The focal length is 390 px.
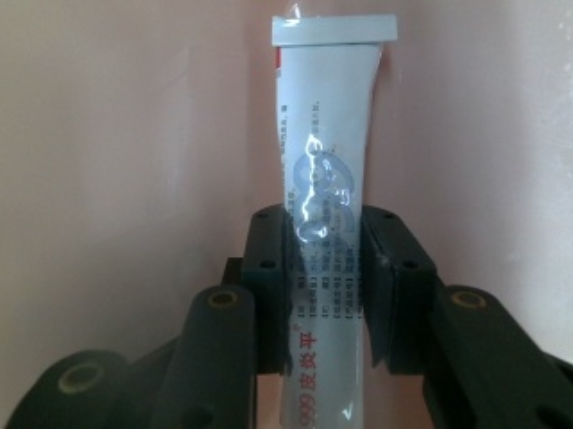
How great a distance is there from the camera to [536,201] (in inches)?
4.79

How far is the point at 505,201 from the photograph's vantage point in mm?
126

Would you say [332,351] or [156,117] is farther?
[156,117]

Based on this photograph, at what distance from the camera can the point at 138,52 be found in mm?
153

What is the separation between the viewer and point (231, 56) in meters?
0.147

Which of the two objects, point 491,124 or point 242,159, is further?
point 242,159

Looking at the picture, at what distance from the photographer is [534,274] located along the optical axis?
0.125 m

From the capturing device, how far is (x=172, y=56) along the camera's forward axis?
15.1 cm

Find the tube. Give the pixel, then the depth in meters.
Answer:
(326, 215), 0.089 meters

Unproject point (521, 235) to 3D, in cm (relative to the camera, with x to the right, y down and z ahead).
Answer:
(7.6, 0.7, 12.5)

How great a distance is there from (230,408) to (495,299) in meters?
0.049

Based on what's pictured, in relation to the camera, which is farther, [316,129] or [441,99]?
[441,99]

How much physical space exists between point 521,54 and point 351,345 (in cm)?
10.1

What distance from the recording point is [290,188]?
90 millimetres

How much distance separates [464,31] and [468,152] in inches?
1.51

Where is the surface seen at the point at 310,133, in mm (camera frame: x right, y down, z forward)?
(6, -19, 90)

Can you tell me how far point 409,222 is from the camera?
140 millimetres

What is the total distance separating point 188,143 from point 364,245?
9.3 centimetres
